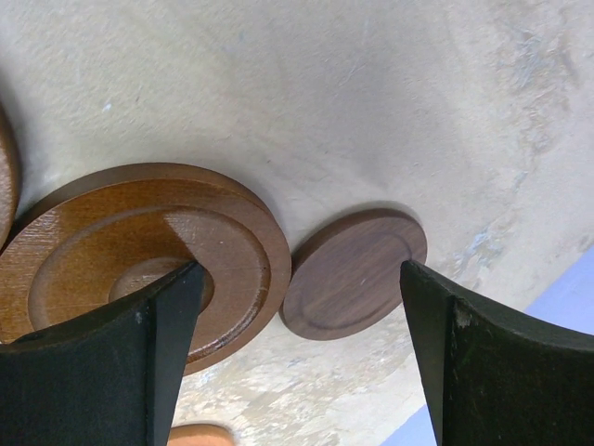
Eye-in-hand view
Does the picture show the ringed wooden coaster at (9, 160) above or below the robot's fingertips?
The ringed wooden coaster at (9, 160) appears above the robot's fingertips in the picture.
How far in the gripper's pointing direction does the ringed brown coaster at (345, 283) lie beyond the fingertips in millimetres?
Around 17 mm forward.
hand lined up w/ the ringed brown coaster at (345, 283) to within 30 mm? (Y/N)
N
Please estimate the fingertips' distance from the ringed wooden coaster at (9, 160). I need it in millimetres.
Roughly 100 mm.
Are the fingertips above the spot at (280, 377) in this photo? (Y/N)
Y.
